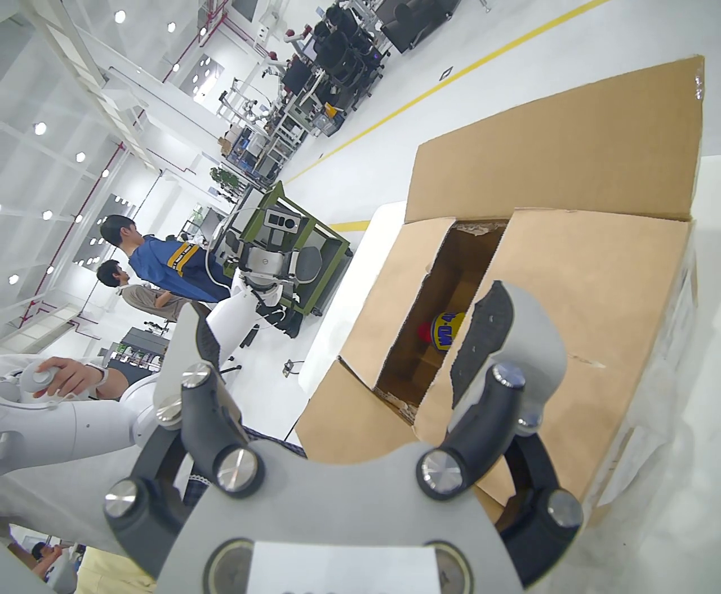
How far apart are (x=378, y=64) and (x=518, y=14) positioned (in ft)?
7.530

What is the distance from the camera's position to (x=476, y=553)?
0.146ft

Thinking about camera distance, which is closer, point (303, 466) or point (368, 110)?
point (303, 466)

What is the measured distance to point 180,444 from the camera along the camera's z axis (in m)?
0.074

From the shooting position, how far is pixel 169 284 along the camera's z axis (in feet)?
5.152

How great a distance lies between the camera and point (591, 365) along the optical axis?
176mm

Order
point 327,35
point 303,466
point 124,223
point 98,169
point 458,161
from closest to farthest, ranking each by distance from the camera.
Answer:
point 303,466 → point 458,161 → point 124,223 → point 327,35 → point 98,169

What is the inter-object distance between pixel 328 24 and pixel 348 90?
2.542 ft

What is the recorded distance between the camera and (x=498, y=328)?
85 mm

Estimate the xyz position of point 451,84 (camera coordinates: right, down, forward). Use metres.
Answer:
(0.824, -1.648, 2.121)

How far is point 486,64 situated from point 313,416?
2.583 metres

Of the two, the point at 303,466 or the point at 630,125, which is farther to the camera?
the point at 630,125

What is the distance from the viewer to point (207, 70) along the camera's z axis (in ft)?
16.930

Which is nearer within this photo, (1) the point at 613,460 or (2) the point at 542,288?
(1) the point at 613,460

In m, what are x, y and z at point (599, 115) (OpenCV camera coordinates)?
(0.206, -0.141, 0.202)

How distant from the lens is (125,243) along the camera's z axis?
1.482m

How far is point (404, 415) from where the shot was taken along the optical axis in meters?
0.281

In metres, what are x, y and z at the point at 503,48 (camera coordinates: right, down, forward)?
(1.106, -1.708, 1.793)

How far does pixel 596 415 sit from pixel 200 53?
24.713ft

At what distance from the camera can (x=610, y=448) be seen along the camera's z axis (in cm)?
15.2

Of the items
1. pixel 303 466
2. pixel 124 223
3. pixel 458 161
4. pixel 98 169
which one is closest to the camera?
pixel 303 466

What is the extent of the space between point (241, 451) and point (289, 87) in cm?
474.9

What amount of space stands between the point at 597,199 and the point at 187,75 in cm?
724.1
